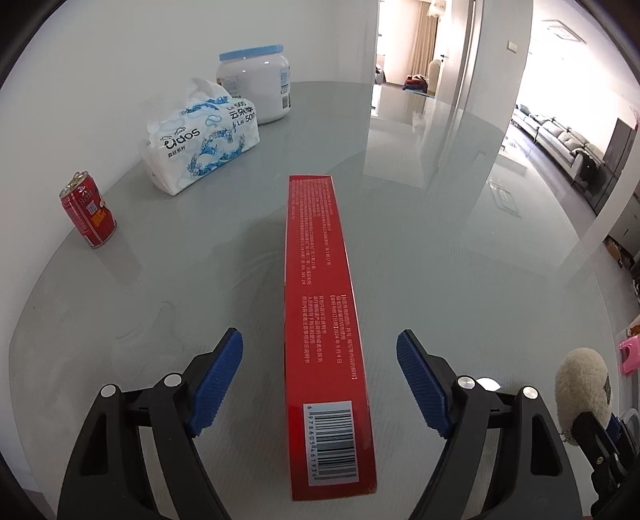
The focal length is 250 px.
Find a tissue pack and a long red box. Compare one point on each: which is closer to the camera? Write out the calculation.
Tissue pack: pixel (200, 140), depth ≈ 23.9 cm
Long red box: pixel (320, 288), depth ≈ 12.2 cm
Compare the depths: 12.2 < 23.9
Closer to the camera: long red box
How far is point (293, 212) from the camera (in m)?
0.158
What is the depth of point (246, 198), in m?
0.250
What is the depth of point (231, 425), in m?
0.122
